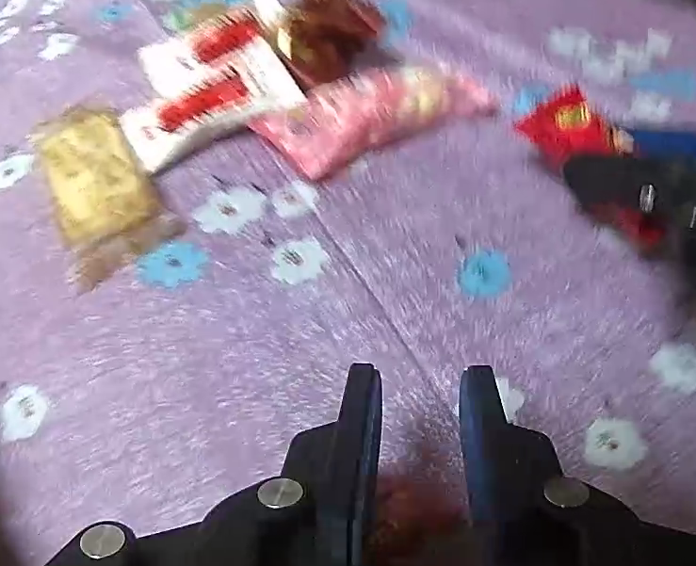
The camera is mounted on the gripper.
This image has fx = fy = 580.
- How far is the surface at x=143, y=508 from me, looking through this camera in cm?
- Looks like 14.4 cm.
- How far is the surface at x=332, y=215 from me, looking through this camera in cm?
- Looks like 20.6 cm.
- How far is the surface at x=219, y=412 from me, looking through this camera in cm?
- Looks like 16.2 cm.
- How far is the surface at x=361, y=182 from me, looking through this camera in cm?
- Looks like 21.7 cm.
- How far is the surface at x=502, y=129 from me, looking through this camera in cm?
- Looks like 23.4 cm.
- How far is the surface at x=177, y=251 from me, looking through this camera in cm?
- Looks like 19.8 cm.
- Can you estimate how far the surface at x=502, y=129 is from the surface at x=177, y=251 in cm?
- Approximately 14.1 cm.
